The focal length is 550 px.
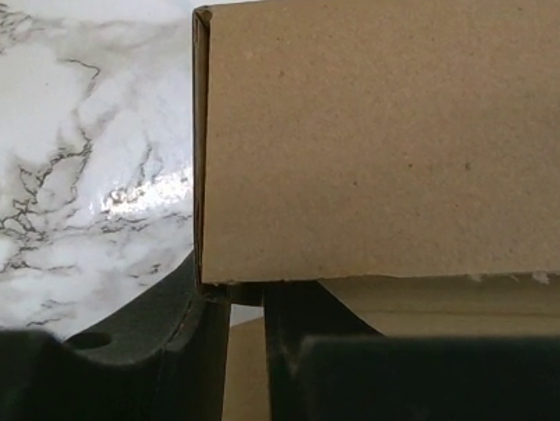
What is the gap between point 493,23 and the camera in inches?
3.27

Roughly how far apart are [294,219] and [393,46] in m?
0.031

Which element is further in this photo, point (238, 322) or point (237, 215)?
point (238, 322)

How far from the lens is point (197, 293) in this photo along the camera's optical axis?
0.097 meters

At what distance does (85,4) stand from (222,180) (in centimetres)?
14.5

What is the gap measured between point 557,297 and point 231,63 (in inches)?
5.45

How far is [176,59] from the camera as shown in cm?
19.2

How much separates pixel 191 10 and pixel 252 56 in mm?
114

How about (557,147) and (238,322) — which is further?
(238,322)

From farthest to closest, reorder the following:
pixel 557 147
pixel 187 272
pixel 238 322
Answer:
pixel 238 322, pixel 187 272, pixel 557 147

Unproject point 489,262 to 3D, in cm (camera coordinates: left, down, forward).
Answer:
(-3.1, 0.8, 8.1)

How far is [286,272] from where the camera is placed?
0.280 ft

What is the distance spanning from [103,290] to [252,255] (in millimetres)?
128

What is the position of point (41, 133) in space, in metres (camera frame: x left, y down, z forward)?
(0.090, -0.029, 0.200)

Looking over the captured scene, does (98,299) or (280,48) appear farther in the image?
(98,299)

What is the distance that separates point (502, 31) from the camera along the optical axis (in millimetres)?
83

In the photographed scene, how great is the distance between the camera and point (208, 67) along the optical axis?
0.092 meters

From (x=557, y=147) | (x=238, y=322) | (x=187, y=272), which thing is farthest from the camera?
(x=238, y=322)

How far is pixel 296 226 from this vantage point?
0.085 m

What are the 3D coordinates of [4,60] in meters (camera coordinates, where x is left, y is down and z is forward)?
(0.106, -0.057, 0.202)

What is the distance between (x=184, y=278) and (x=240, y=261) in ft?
0.078

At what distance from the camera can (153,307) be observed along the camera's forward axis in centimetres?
9.1

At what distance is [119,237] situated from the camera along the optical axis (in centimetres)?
19.6
